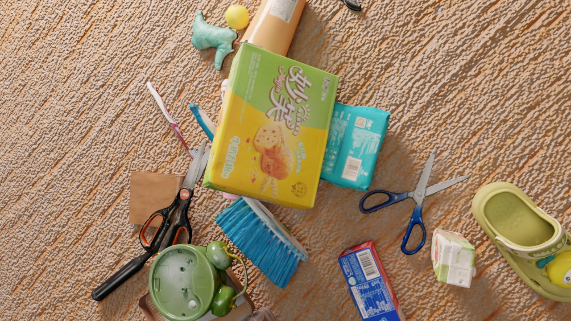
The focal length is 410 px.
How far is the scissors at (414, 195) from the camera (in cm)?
62.6
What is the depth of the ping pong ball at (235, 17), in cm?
69.5
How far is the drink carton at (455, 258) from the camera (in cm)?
56.1
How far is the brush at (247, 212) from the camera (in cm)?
64.6
